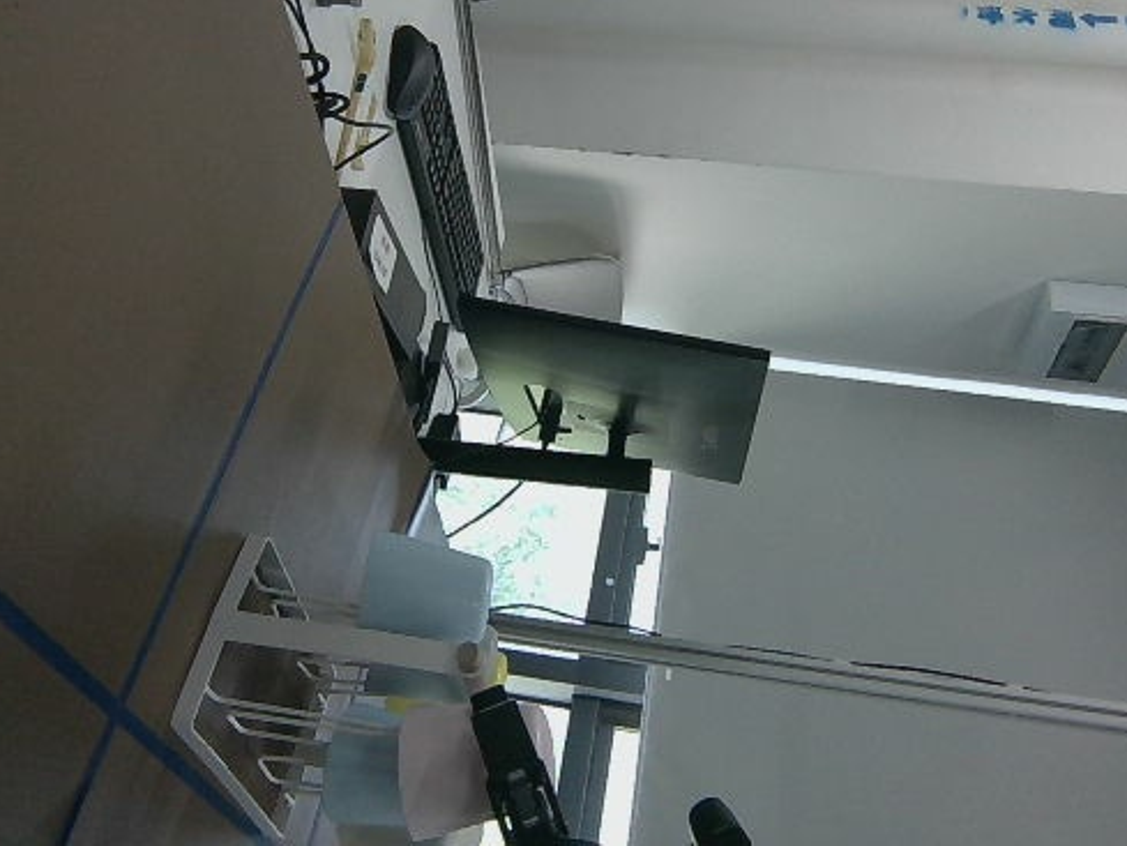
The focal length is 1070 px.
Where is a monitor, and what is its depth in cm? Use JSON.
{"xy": [611, 390], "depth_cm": 118.8}
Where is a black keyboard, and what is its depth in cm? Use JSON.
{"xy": [418, 91], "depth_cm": 123.4}
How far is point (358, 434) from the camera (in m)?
0.919
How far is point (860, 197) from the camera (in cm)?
241.9
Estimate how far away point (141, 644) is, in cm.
59.8
